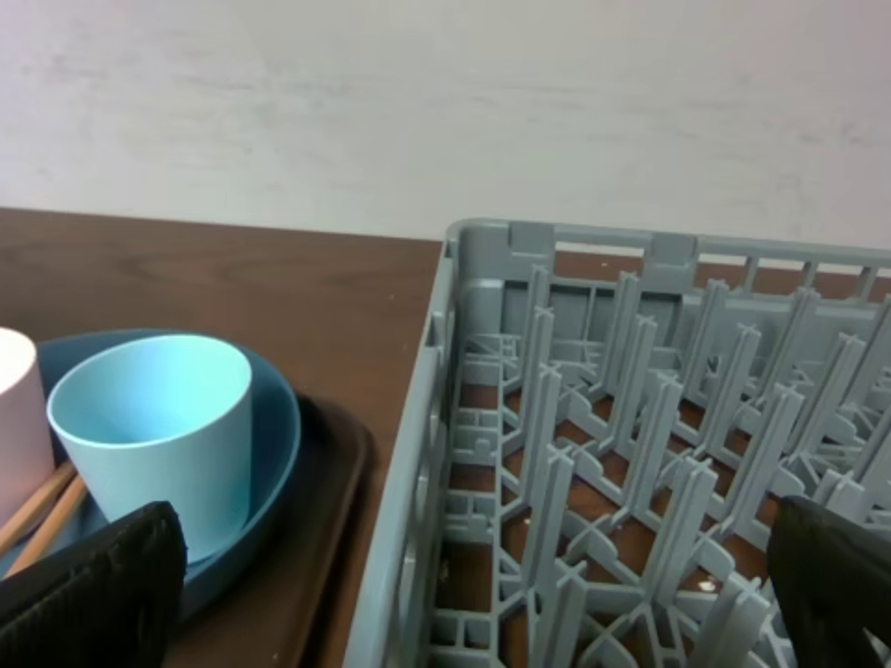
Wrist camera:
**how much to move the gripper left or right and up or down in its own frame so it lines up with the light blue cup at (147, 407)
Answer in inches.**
It's 5.8 inches to the left and 3.0 inches down.

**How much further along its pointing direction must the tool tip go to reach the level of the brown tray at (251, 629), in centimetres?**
10.1 centimetres.

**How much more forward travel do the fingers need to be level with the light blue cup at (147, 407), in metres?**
Around 0.166 metres to go.

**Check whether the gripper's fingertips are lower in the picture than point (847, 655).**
No.

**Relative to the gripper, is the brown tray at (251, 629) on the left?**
yes

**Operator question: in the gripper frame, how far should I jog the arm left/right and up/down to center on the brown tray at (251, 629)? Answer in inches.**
To line the gripper up with the brown tray at (251, 629) in its own frame, it should move 3.4 inches to the left and 5.6 inches down.

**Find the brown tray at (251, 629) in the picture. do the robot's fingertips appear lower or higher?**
In the picture, the robot's fingertips appear higher than the brown tray at (251, 629).

